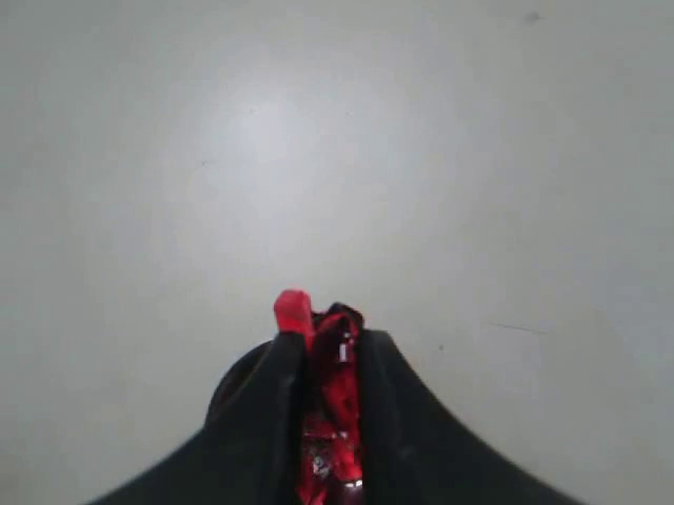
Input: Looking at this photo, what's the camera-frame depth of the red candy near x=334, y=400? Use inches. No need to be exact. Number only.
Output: 4
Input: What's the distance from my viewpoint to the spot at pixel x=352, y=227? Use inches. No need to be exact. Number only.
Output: 11
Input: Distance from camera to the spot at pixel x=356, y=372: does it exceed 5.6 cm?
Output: yep
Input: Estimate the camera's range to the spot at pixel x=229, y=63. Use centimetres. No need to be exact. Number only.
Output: 33
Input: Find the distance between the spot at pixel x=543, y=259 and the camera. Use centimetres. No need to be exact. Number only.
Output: 25
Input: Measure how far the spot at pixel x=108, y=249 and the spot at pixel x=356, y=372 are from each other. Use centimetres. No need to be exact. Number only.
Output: 23
